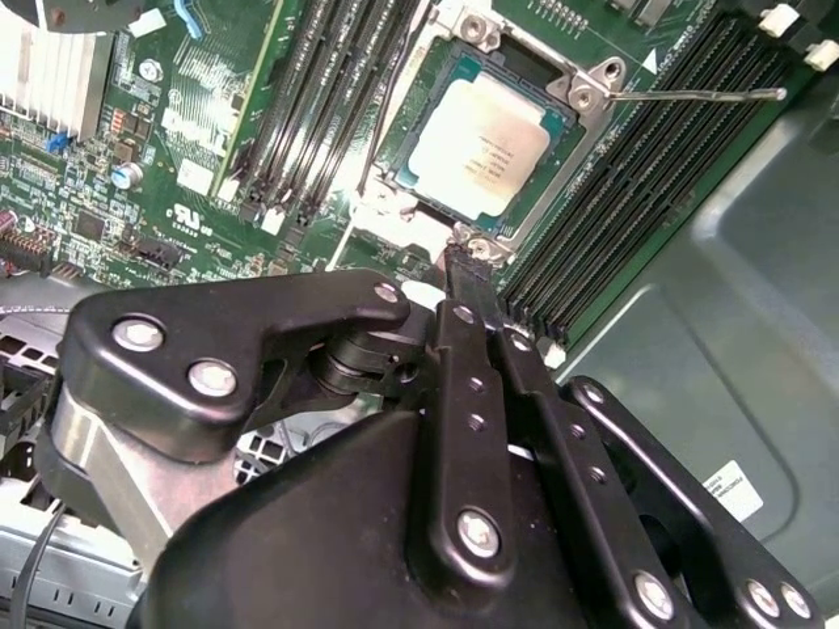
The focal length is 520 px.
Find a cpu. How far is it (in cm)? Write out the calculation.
Position in the image: (479, 146)
Opposite edges: (444, 204), (514, 91)
Size in the image = √((514 - 444)² + (204 - 91)²) = 133 px
Physical size ≈ 4.8 cm
Distance from the camera = focal length · physical size / size in the image = 520 · 4.8 / 133 = 18.8 cm
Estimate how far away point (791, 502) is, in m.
0.129
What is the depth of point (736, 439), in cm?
15.0
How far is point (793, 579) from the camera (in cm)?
9.0
